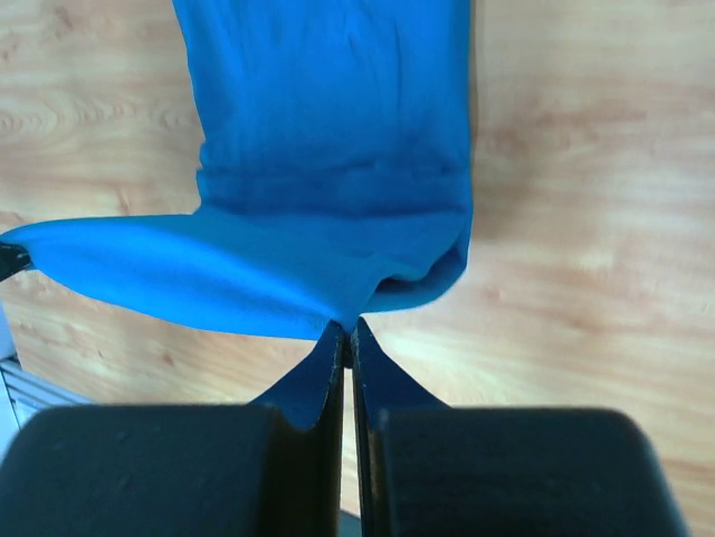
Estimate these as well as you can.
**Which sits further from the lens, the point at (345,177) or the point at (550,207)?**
The point at (345,177)

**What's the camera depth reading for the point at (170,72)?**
About 0.359 metres

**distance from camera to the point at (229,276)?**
About 0.180 metres

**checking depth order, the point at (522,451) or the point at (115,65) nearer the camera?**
The point at (522,451)

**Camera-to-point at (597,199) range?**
About 0.249 metres

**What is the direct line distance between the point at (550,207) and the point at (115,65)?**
About 0.384 metres

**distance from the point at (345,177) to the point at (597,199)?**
About 0.158 metres

